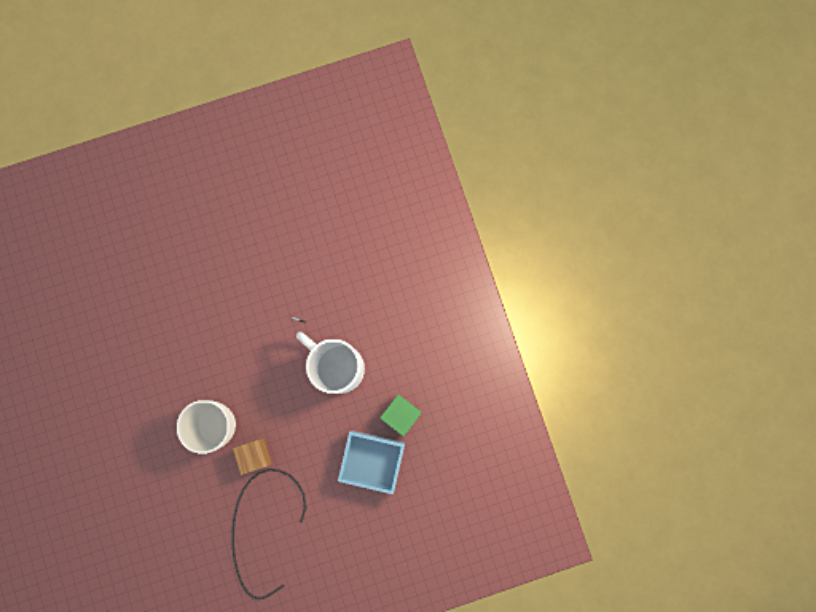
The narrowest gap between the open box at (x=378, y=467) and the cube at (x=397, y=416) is 10mm.
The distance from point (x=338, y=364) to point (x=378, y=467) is 159mm.
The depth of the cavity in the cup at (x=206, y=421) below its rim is 72mm.
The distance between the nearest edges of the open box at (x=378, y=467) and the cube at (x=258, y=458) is 101mm.
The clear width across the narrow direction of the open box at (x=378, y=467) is 61mm.
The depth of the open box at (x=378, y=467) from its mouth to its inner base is 40mm.
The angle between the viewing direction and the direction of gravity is 7°.
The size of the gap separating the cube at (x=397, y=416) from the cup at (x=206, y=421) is 203mm.
